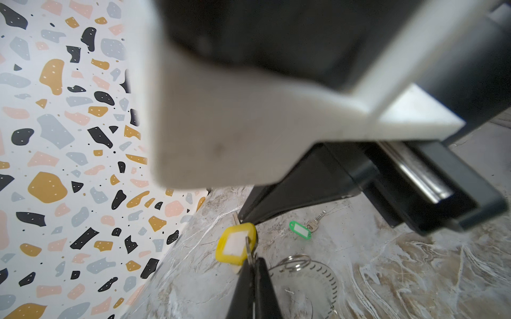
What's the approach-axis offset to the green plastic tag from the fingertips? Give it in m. 0.210
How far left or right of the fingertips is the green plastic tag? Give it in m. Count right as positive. +0.095
